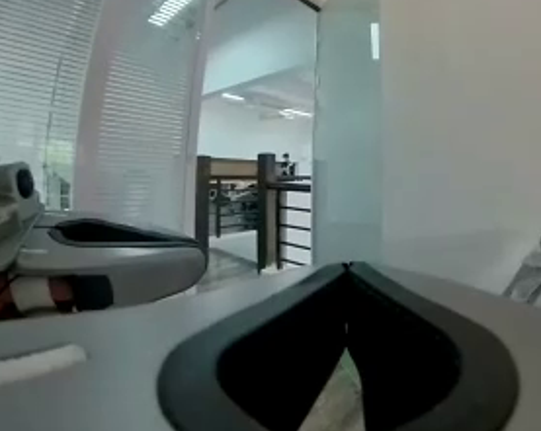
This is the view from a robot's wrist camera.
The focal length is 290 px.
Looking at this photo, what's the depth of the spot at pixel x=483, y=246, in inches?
54.5 in.
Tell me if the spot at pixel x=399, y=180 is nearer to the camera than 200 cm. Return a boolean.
True
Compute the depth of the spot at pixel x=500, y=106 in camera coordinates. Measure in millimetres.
1181 mm.
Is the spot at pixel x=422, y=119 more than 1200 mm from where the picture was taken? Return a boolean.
True
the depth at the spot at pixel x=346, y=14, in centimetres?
127.0 cm.
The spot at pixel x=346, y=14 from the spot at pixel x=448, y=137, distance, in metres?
0.924 m.
